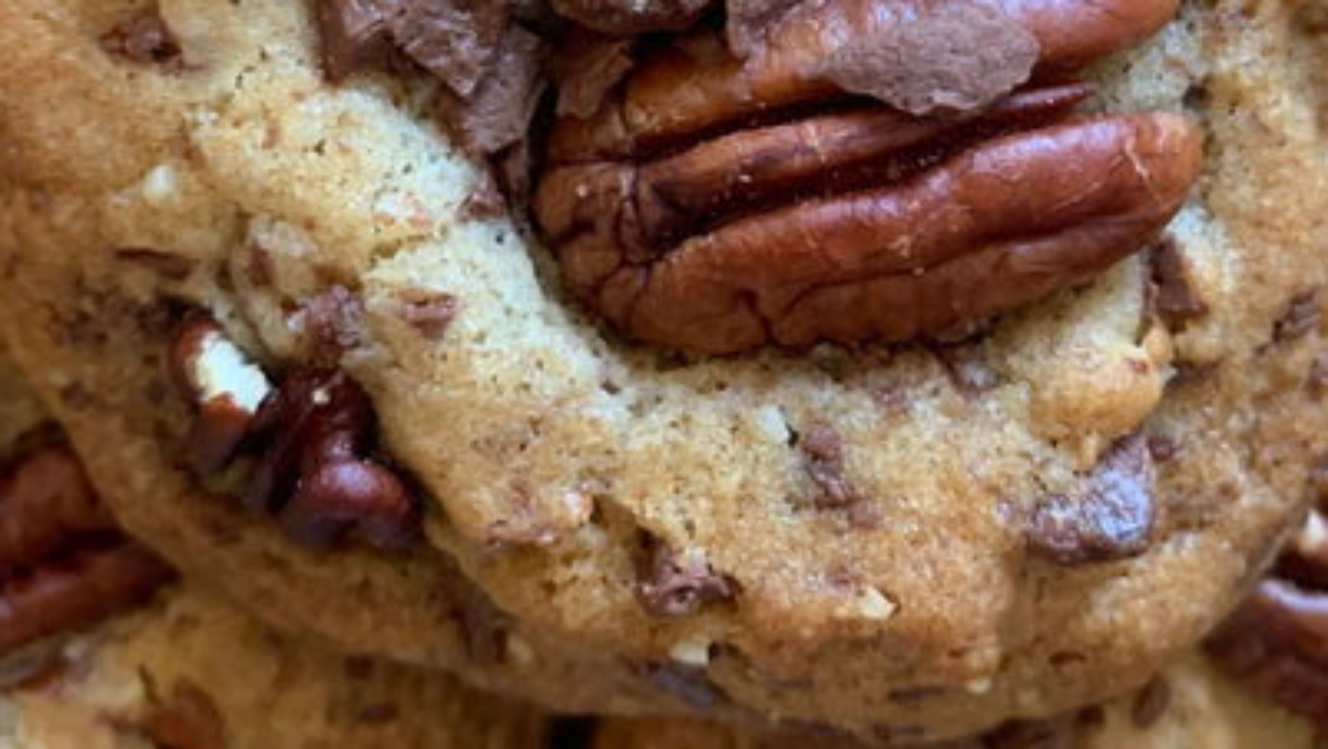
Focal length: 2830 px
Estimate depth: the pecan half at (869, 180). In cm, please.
14.0 cm or so.
